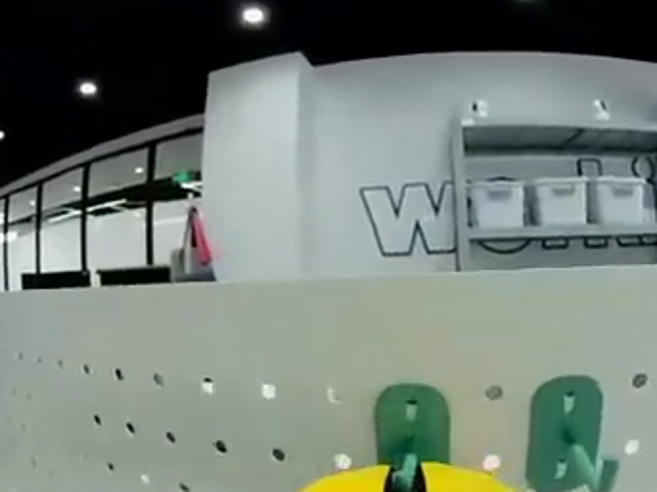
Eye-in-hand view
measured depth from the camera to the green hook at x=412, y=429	0.12 metres
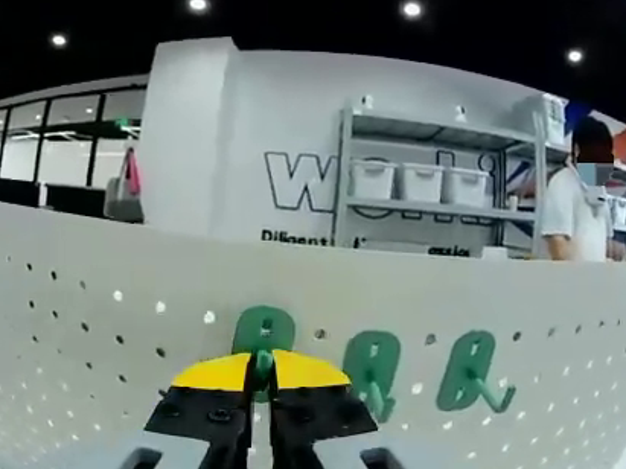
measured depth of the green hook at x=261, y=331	0.13 metres
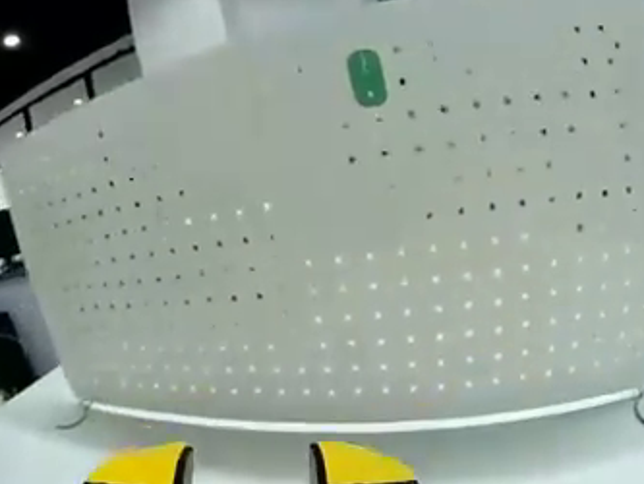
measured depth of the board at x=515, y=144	0.28 metres
